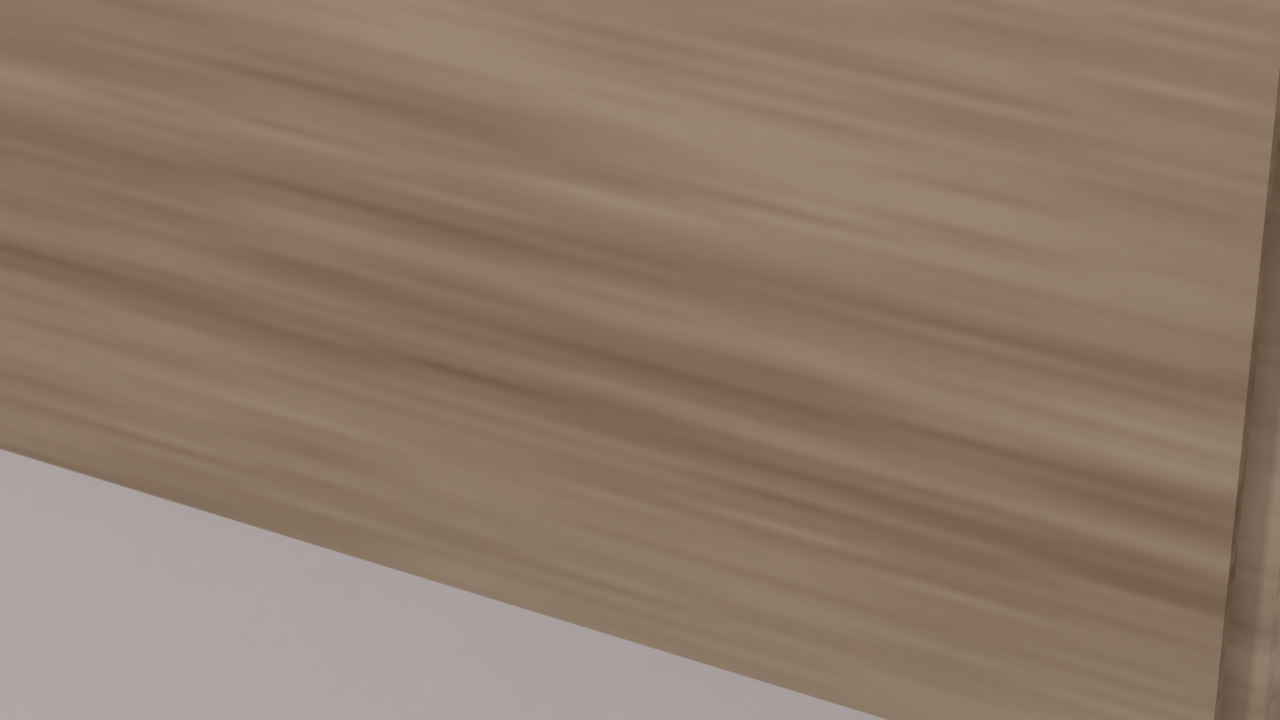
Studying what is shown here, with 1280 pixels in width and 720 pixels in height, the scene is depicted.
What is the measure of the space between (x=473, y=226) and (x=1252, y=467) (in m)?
0.142

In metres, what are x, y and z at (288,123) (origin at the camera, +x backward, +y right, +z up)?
(-0.612, -0.062, 0.042)

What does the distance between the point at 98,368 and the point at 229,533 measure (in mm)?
40

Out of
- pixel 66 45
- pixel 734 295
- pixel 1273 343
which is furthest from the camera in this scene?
pixel 66 45

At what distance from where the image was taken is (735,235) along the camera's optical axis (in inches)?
22.71

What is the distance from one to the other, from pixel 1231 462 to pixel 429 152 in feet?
0.487

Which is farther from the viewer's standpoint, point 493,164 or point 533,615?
point 533,615

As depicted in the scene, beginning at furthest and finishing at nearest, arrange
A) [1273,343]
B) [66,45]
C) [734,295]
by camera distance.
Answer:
[66,45]
[734,295]
[1273,343]

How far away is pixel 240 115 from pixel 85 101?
0.034m

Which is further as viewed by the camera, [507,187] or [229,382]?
[229,382]

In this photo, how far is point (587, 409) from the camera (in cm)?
60.9

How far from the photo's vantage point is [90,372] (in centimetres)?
66.5

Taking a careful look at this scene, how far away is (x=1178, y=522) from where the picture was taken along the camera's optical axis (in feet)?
1.839

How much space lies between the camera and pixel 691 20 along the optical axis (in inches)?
22.10

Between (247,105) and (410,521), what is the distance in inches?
3.31

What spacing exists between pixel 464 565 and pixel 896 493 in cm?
9.5

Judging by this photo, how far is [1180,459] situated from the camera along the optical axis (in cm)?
55.5

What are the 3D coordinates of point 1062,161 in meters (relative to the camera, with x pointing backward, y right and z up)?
(-0.540, 0.066, 0.031)

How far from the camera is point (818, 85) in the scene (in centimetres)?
55.5

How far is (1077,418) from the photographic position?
0.561 m

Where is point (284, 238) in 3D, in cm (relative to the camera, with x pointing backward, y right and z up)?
(-62.5, -6.4, 2.2)

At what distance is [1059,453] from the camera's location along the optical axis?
566mm

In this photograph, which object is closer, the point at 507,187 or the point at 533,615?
the point at 507,187
